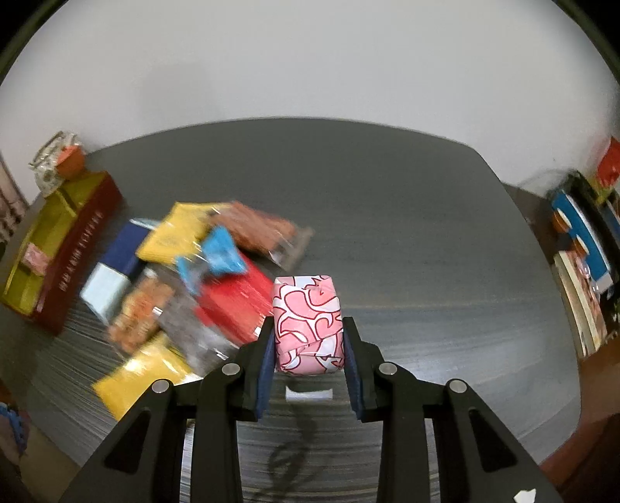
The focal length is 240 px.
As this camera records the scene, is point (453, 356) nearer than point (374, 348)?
No

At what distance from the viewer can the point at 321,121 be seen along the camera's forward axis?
1.215 feet

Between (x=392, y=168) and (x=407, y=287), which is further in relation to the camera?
(x=392, y=168)

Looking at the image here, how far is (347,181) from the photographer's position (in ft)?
0.898

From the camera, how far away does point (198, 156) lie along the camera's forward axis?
1.011 ft

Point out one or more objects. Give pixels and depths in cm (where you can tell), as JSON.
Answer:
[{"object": "tin", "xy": [78, 248]}, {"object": "pink-and-white wrapped snack", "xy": [308, 325], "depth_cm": 10.7}]

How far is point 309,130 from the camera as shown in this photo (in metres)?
0.349

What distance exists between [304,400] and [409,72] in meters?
0.487

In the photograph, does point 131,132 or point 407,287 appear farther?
point 131,132

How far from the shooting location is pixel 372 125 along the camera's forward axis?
0.375m

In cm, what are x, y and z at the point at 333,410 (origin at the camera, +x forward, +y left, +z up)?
(14.6, -1.6, -10.3)

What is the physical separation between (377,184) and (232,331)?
0.230 m

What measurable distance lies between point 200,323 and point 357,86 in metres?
0.429

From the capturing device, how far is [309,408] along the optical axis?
5.77 inches

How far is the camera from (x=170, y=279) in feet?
0.584

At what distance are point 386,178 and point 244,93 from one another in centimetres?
30.6

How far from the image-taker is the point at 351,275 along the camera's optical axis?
0.205 m

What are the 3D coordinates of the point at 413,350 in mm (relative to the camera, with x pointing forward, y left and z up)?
(170, -81, -69)
